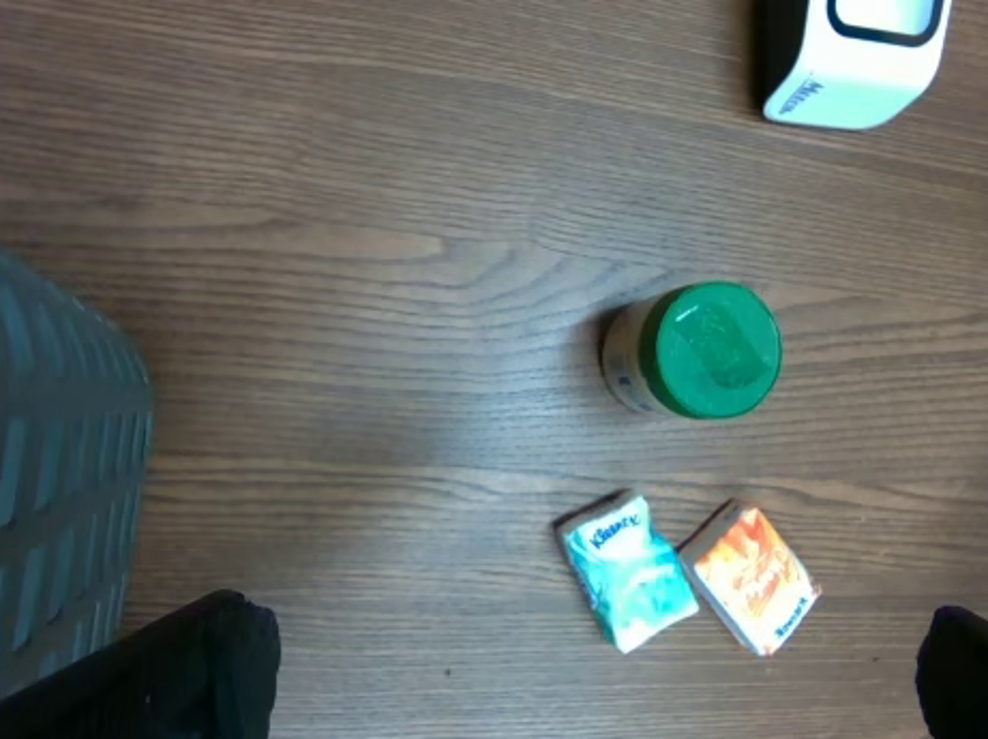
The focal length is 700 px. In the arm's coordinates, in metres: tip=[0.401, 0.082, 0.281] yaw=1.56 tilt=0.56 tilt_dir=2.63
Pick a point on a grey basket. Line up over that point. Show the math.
Grey basket: at (26, 395)
Spot straight below the gripper: (432, 462)
Offset right in the image ≈ -0.112 m
Offset up in the image ≈ 0.033 m
Image right, in the arm's axes = (cos(yaw), sin(yaw)) = (cos(1.56), sin(1.56)) = (0.011, 1.000)
Image up, in the arm's axes = (-sin(yaw), cos(yaw)) = (-1.000, 0.011)
Move = offset right × image right + offset up × image up = -0.112 × (0.011, 1.000) + 0.033 × (-1.000, 0.011) = (-0.034, -0.112) m
Goal = tip + move = (0.401, 0.082) + (-0.034, -0.112) = (0.367, -0.030) m
Length of the move = √((-0.034)² + (-0.112)²) = 0.117 m
Lined up to begin with (within 0.02 m)? 0.117 ≥ 0.02, so no
